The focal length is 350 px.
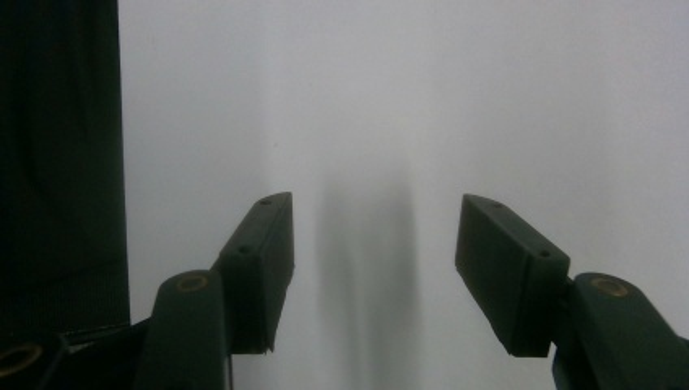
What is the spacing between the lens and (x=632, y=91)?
14.3 cm

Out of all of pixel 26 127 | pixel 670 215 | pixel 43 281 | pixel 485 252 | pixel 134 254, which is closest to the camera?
pixel 485 252

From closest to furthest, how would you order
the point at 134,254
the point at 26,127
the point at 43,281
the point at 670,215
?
the point at 134,254, the point at 670,215, the point at 26,127, the point at 43,281

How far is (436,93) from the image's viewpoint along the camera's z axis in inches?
5.34

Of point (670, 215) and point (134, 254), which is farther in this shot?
point (670, 215)

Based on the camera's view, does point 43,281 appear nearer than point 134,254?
No

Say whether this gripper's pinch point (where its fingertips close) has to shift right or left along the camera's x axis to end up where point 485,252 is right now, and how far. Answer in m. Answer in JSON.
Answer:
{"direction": "right", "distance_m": 0.025}

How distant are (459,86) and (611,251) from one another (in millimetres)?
84

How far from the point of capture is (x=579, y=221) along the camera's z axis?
0.425 ft

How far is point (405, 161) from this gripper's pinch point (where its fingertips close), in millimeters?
34

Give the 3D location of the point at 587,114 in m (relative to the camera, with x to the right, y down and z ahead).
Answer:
(0.099, -0.033, 0.142)

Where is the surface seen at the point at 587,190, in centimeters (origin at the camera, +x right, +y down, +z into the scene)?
(9.2, -0.2, 13.1)

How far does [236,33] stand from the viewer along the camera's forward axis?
129 millimetres

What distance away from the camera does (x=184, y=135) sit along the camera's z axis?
4.99 inches

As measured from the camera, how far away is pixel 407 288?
0.13m

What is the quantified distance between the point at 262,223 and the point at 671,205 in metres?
0.17

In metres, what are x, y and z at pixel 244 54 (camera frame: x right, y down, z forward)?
(-0.036, -0.052, 0.130)

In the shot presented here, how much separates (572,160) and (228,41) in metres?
0.14

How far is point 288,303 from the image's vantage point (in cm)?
12.8

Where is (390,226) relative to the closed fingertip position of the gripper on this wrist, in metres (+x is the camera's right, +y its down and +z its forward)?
(0.009, 0.003, 0.021)

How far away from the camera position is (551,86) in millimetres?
140

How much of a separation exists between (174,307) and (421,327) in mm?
98

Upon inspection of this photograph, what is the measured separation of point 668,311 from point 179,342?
170 mm

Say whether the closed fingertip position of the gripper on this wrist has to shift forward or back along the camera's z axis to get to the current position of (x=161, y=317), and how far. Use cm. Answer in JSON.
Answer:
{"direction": "back", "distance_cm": 5.5}

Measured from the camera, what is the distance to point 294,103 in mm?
131

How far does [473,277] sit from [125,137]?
0.403ft

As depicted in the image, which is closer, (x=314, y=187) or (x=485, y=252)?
(x=485, y=252)
